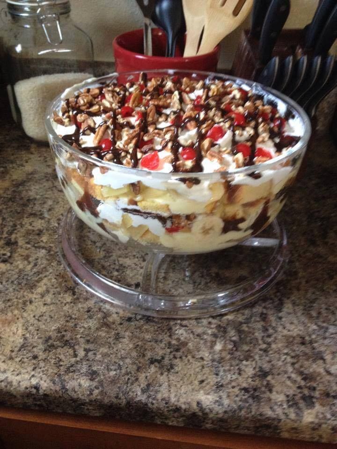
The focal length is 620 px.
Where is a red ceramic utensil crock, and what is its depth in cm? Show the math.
Pixel: (158, 61)
Endpoints: (113, 48), (217, 62)
Apparent size = √((217 - 113)² + (62 - 48)²) = 105 px
Real size ≈ 12.4 cm
Depth = focal length · real size / apparent size = 620 · 12.4 / 105 = 73.2 cm
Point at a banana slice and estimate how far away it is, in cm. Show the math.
Pixel: (207, 226)
Endpoints: (192, 227), (223, 225)
Apparent size = √((223 - 192)² + (227 - 225)²) = 31 px
Real size ≈ 2.7 cm
Depth = focal length · real size / apparent size = 620 · 2.7 / 31 = 54.0 cm
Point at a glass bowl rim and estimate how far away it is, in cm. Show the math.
Pixel: (179, 173)
Endpoints: (44, 123), (310, 132)
Apparent size = √((310 - 44)² + (132 - 123)²) = 266 px
Real size ≈ 23.3 cm
Depth = focal length · real size / apparent size = 620 · 23.3 / 266 = 54.3 cm
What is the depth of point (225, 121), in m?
0.601
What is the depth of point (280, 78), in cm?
65.3
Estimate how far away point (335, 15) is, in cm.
62.5
